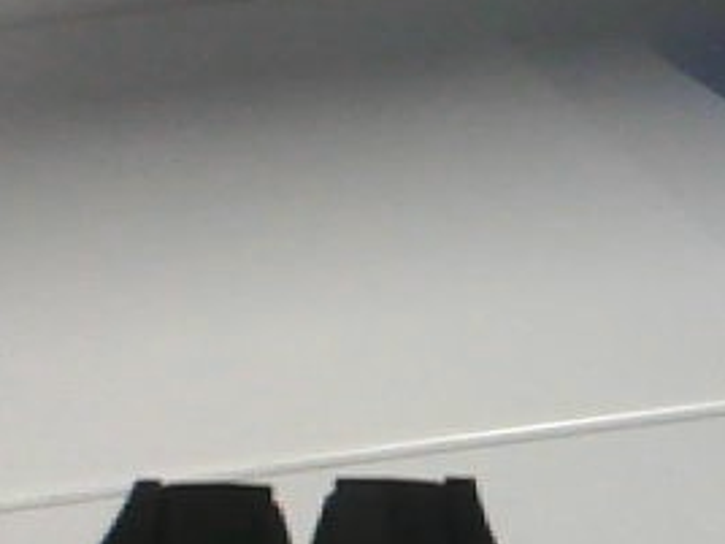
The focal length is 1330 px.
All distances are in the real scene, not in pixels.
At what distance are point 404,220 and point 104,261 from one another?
0.066 meters

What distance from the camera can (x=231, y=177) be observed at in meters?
0.329

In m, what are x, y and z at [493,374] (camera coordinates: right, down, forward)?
(0.022, 0.017, 0.226)

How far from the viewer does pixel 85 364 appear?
9.58 inches

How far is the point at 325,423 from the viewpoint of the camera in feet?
0.709

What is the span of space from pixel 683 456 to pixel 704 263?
67mm

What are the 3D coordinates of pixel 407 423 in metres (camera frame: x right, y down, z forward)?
(0.007, 0.024, 0.214)

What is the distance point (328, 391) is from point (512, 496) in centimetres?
4.5

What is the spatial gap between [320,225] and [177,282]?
38mm

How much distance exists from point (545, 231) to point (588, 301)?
0.113ft

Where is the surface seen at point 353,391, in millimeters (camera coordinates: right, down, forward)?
(-2, 20, 226)

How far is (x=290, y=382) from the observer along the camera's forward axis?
0.230 m

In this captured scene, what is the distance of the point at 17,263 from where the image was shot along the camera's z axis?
29.1 centimetres

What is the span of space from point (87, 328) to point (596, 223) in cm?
10.7

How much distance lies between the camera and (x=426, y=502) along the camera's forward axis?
0.364 ft

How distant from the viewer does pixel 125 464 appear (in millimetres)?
211

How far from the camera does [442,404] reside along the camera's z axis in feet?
0.715

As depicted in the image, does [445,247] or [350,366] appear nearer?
[350,366]

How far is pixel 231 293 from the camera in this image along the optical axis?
0.265 m
